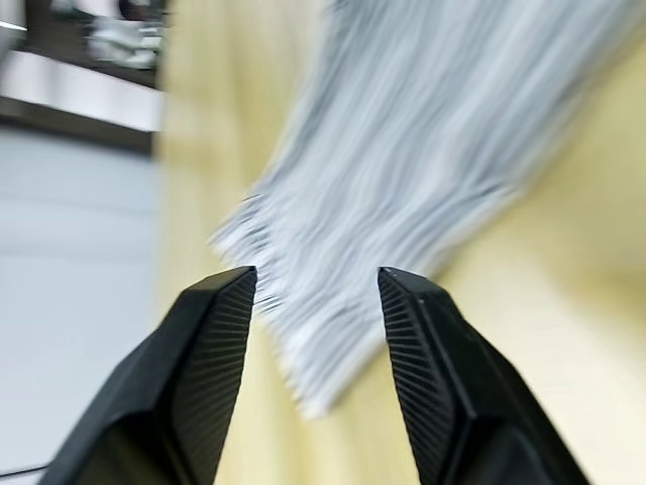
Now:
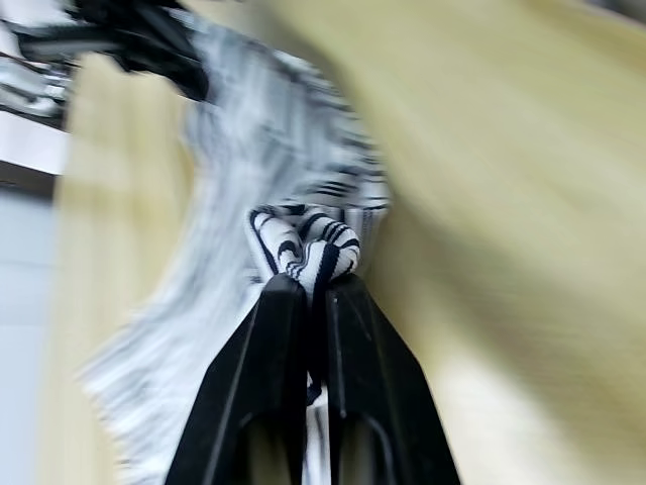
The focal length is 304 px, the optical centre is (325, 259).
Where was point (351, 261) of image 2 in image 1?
moved
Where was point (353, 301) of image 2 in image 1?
on the gripper
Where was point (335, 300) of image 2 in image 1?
on the gripper
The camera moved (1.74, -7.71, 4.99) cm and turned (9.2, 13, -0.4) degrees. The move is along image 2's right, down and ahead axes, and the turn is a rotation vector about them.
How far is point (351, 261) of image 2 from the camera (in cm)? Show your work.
Same point in image 1: it moved, so can't triangulate
Estimated depth ≈ 8.3 cm
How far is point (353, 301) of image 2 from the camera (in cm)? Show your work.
Same point in image 1: it moves with the camera, so can't triangulate
Estimated depth ≈ 6.9 cm
